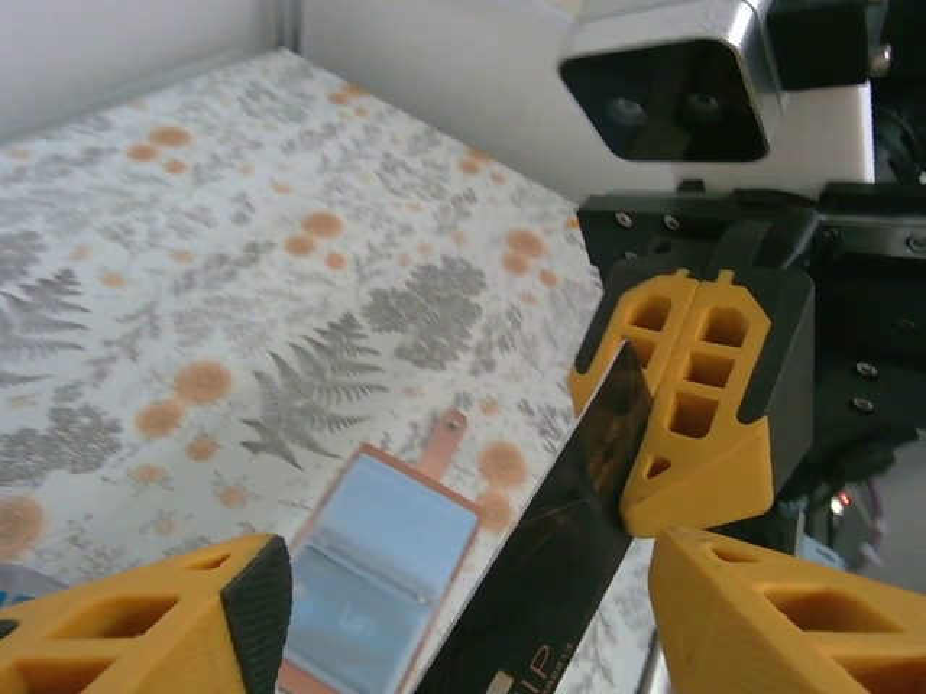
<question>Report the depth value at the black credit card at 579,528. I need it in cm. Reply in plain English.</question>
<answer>Estimated at 12.5 centimetres.</answer>
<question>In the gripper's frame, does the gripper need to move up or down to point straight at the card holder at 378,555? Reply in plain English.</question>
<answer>To aim directly at the card holder at 378,555, the end effector must shift, in its own frame, down.</answer>
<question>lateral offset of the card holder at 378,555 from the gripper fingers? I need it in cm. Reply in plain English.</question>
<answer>Roughly 5.5 centimetres to the left for the card holder at 378,555.</answer>
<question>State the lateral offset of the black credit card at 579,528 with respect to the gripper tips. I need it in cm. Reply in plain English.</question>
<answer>About 2.5 centimetres to the right, I think.</answer>
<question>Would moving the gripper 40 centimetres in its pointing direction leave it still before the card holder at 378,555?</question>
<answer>No.</answer>
